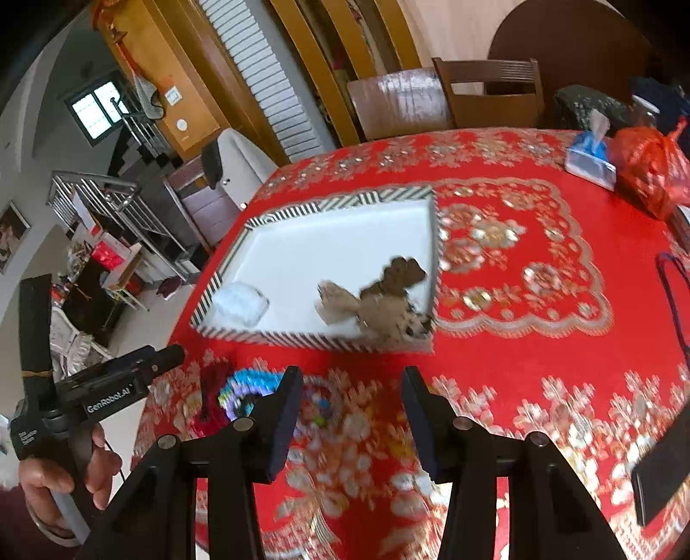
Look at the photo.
the surface at (x=569, y=255) camera range: 0.229 m
camera range to the surface at (x=132, y=384): 0.125 m
the surface at (x=134, y=309) depth estimate: 2.228 m
depth to the surface at (x=302, y=340): 0.265 m
depth at the surface at (x=263, y=287): 0.368 m
camera depth of the surface at (x=130, y=329): 2.075 m
